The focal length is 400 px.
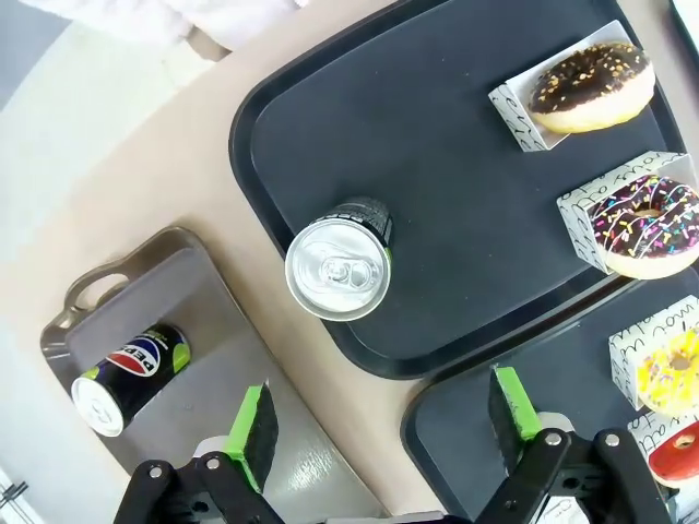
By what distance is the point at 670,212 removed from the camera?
198 mm

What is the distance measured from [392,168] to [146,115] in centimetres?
21.8

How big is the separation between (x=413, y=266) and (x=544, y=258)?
0.107m

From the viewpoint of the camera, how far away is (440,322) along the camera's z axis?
314 millimetres

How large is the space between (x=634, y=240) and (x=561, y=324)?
11.8 centimetres

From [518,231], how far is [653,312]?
166 millimetres

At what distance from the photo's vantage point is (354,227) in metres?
0.183

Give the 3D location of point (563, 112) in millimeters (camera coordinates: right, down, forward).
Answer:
(122, -88, 191)

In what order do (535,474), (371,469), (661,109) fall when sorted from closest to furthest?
(535,474) → (661,109) → (371,469)

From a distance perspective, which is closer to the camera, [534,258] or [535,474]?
[535,474]

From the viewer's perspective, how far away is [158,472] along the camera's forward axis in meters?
0.102

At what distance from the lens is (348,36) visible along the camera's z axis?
10.07 inches

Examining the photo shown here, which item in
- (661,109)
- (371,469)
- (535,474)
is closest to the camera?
(535,474)

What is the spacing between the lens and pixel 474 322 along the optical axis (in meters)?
0.311

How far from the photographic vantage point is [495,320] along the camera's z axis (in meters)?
0.308

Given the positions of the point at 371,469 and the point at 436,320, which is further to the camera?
the point at 371,469

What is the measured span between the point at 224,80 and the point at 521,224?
261 mm

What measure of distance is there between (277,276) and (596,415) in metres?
0.337

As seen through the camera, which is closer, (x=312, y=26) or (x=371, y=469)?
(x=312, y=26)

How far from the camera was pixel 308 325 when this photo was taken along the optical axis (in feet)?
1.087

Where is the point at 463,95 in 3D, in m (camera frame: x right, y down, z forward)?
(0.084, -0.127, 0.264)

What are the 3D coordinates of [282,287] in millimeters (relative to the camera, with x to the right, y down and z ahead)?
(-56, 17, 325)

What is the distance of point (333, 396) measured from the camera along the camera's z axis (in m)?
0.349
